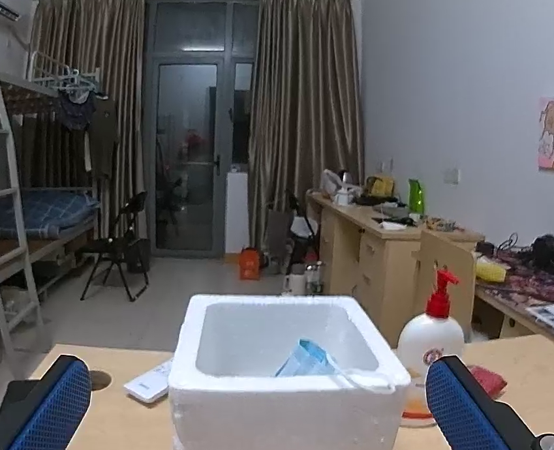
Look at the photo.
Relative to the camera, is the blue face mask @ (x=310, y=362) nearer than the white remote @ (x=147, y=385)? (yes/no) yes
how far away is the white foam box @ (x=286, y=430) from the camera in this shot approximately 26 centimetres
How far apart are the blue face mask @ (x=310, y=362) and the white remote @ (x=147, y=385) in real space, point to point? approximately 29 centimetres
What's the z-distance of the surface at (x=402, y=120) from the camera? approximately 287 centimetres
